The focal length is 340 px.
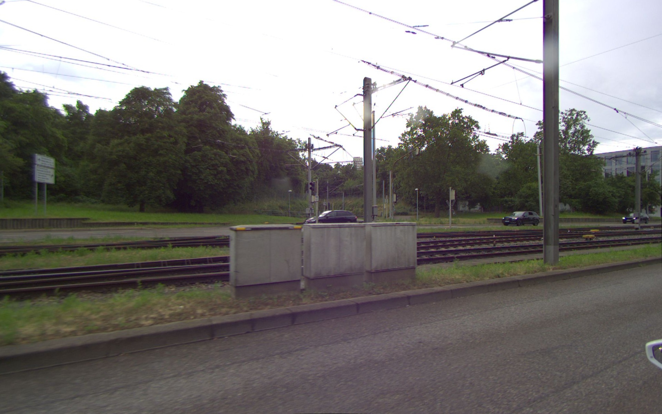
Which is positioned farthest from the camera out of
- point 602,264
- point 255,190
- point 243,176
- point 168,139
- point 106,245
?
point 255,190

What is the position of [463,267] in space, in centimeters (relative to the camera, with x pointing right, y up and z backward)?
(285, -123, -744)

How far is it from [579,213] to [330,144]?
4291cm

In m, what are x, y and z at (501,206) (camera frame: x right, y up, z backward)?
(27.72, 0.49, -56.01)

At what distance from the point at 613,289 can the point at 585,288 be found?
50 cm

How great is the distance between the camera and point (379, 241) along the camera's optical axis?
633cm

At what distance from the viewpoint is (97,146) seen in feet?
95.1

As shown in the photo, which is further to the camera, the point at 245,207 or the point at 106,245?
the point at 245,207

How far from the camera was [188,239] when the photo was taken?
1560 centimetres

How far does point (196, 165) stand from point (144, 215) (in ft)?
31.6

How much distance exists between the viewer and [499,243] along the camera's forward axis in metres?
14.6

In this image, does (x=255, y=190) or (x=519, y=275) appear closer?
(x=519, y=275)

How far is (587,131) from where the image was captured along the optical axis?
61675mm

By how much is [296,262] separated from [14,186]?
4404cm

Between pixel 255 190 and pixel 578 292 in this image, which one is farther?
pixel 255 190

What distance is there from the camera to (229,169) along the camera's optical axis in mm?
37378

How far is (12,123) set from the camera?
37.5 meters

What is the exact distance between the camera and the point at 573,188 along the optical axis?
59.4 metres

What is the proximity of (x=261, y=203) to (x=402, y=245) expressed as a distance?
4777cm

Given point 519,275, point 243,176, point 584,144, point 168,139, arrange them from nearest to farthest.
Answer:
point 519,275, point 168,139, point 243,176, point 584,144

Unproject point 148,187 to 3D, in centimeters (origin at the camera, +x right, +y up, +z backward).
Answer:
(-1638, 183, -3008)

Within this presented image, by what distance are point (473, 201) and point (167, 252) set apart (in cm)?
5376

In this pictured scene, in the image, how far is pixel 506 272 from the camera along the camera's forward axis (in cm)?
736
